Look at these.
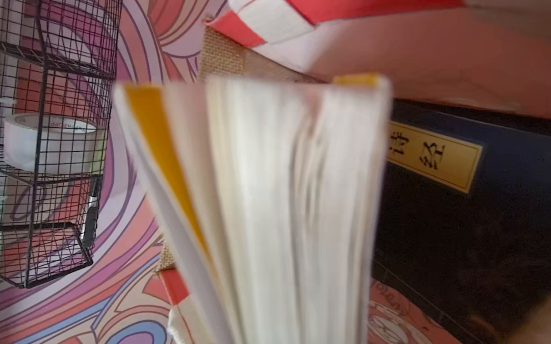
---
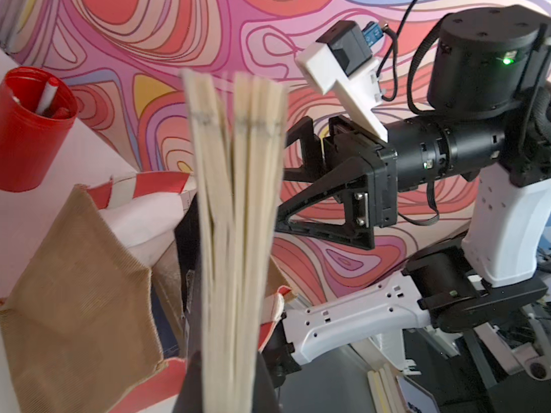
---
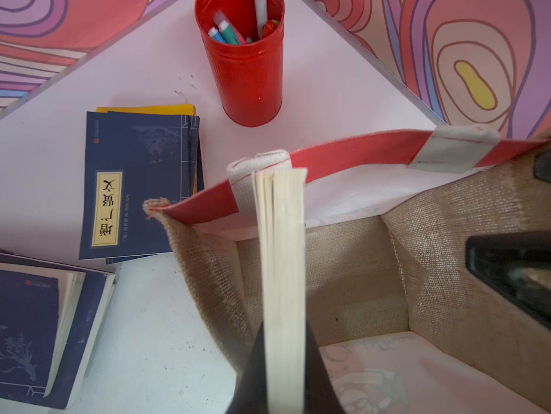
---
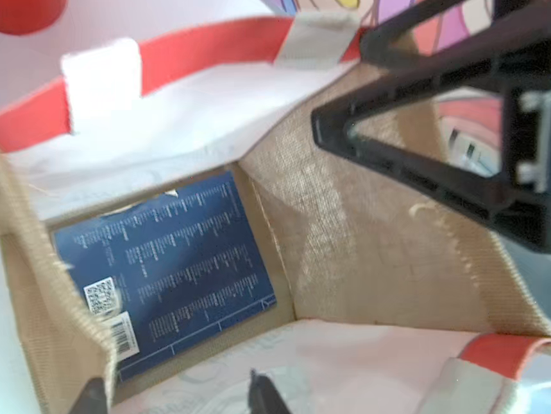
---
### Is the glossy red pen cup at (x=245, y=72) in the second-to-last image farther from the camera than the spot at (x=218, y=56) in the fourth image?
yep

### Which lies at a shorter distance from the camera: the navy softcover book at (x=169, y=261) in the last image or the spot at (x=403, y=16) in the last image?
the spot at (x=403, y=16) in the last image

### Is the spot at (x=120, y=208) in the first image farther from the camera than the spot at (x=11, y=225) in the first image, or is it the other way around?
the spot at (x=120, y=208) in the first image

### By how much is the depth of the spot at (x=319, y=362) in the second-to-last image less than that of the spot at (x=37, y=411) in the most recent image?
25.3 centimetres

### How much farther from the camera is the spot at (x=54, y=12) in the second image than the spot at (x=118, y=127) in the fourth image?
42.1 centimetres

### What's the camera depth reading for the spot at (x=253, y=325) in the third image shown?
roughly 33.3 centimetres

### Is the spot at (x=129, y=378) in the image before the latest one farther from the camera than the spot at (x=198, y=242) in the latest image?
nope

